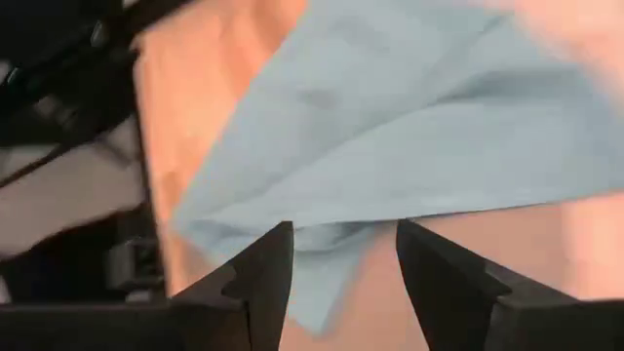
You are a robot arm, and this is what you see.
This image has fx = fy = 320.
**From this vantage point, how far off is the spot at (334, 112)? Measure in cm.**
37.2

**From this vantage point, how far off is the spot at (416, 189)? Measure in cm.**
31.0

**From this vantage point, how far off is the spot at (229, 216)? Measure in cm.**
35.5

